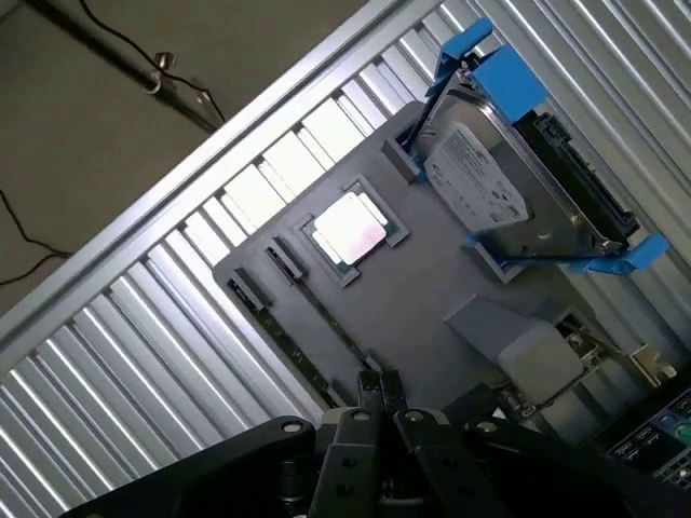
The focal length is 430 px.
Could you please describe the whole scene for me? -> A gripper reaches in from the bottom of the view over a ridged, silvery metal surface. On it lies a grey plate holding computer parts, including a hard drive with blue fittings, a bright square piece and thin strips in slots. A plain floor with dark cables shows in the upper left.
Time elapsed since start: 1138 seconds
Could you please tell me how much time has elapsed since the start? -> 1138 seconds
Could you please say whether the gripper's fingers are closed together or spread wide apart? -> The fingers appear to be closed together.
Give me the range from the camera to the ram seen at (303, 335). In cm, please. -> 32.5cm, roughly.
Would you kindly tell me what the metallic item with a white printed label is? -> It looks like a hard disk drive.
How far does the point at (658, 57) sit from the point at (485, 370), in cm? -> 27.0cm or so.
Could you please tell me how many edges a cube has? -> Twelve edges
